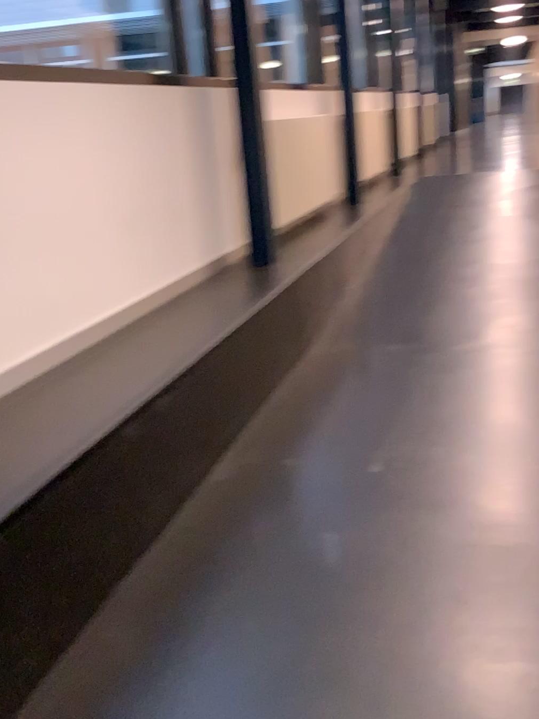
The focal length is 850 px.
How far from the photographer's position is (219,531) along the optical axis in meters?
2.95

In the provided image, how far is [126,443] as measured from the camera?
2.90m

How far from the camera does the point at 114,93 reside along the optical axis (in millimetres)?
3938

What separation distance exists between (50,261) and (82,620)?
59.9 inches

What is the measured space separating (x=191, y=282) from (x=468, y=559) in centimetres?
264

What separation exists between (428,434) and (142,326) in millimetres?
1353

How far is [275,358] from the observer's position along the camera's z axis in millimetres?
4751

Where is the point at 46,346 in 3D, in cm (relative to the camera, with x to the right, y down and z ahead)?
(-89, -5, 344)

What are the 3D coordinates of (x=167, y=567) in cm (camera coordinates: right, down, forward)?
(-32, 65, 273)

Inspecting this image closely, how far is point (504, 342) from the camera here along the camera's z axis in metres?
4.69

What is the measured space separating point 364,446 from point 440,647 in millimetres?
1411

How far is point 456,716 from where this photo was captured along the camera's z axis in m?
1.96

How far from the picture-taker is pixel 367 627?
2.33m

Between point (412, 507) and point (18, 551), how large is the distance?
137cm

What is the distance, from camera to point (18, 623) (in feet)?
7.35

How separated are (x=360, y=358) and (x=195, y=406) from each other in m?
1.38

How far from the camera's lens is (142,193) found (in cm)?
429

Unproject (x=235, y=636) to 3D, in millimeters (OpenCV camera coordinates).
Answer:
(-91, 747, 2344)
